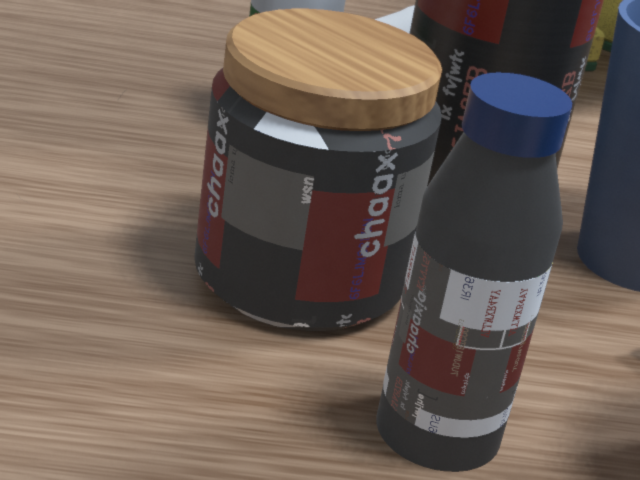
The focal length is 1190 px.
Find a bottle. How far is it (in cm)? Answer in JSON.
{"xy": [476, 277], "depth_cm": 35.6}
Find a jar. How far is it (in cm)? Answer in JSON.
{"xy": [315, 167], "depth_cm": 40.9}
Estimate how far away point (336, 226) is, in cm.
42.2
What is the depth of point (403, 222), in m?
0.438
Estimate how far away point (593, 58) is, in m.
0.720
